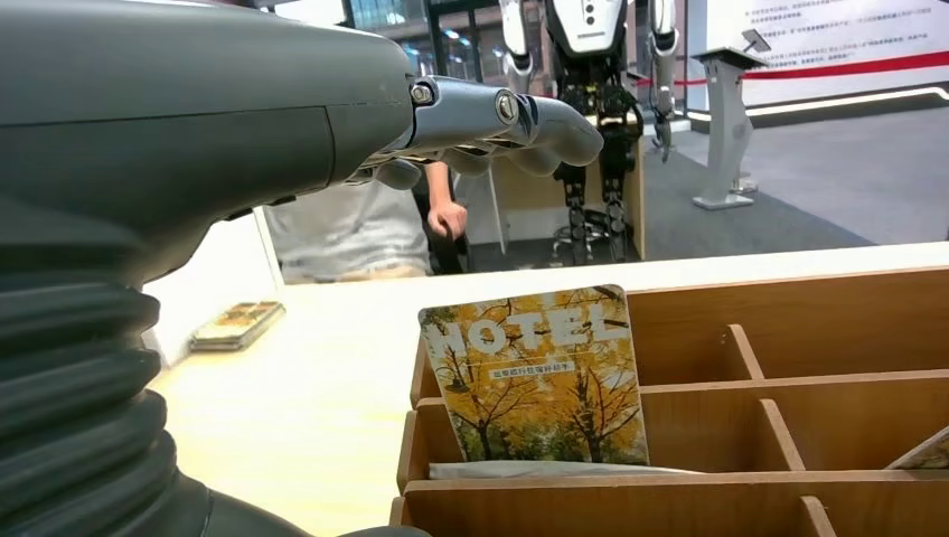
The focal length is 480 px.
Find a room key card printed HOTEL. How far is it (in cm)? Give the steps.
Position in the image: (532, 357)
Edges: (444, 398), (636, 373)
Apparent span = sqrt((636 - 444)^2 + (398 - 373)^2) = 194 px
Real span: about 4.9 cm
Depth = focal length * real span / apparent span = 480 * 4.9 / 194 = 12.1 cm
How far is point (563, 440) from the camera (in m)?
0.128
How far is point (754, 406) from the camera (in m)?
0.122
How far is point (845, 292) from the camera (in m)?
0.136
